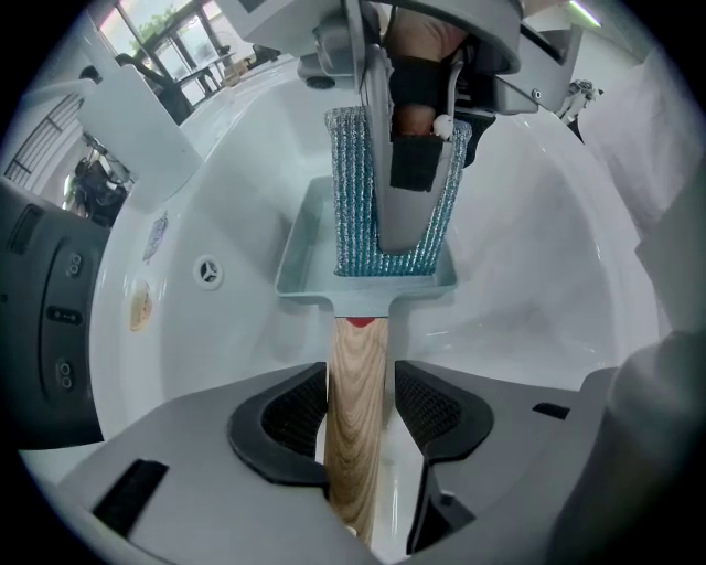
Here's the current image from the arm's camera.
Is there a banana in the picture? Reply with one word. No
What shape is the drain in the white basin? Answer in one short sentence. The drain is round.
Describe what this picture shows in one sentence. A gripper holds a pale teal pan by its wooden handle over a white basin while another gripper presses a shiny blue scrubber into the pan.
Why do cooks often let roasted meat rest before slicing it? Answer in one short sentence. Resting helps the meat keep more of its juices when it is cut.
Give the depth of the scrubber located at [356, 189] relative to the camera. about 9 centimeters
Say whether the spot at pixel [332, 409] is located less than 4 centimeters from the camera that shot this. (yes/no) no
